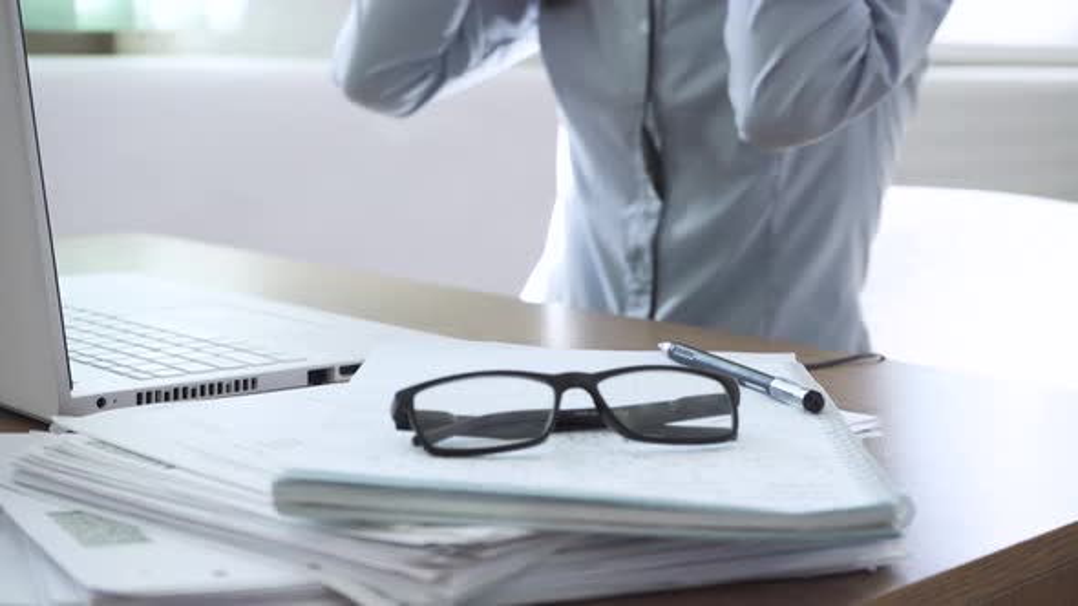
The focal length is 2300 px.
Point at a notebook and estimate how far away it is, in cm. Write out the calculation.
Pixel: (596, 466)
Edges: (295, 455), (908, 504)
Span in pixels = sqrt((908 - 295)^2 + (504 - 455)^2) = 615 px
Real span ≈ 22.2 cm
Distance = focal length * real span / span in pixels = 2300 * 22.2 / 615 = 83.0 cm
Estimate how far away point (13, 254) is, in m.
1.033
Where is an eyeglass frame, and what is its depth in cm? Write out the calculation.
Pixel: (572, 420)
Edges: (390, 413), (740, 398)
Span in pixels = sqrt((740 - 390)^2 + (413 - 398)^2) = 350 px
Real span ≈ 13.7 cm
Distance = focal length * real span / span in pixels = 2300 * 13.7 / 350 = 90.0 cm
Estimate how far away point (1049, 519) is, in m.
0.947
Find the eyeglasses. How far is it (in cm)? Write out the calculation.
Pixel: (541, 413)
Edges: (391, 413), (739, 398)
Span in pixels = sqrt((739 - 391)^2 + (413 - 398)^2) = 348 px
Real span ≈ 13.8 cm
Distance = focal length * real span / span in pixels = 2300 * 13.8 / 348 = 91.2 cm
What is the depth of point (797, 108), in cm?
163.3
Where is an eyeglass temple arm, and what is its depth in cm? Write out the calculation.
Pixel: (569, 420)
Edges: (426, 431), (726, 409)
Span in pixels = sqrt((726 - 426)^2 + (431 - 409)^2) = 301 px
Real span ≈ 11.8 cm
Distance = focal length * real span / span in pixels = 2300 * 11.8 / 301 = 90.2 cm
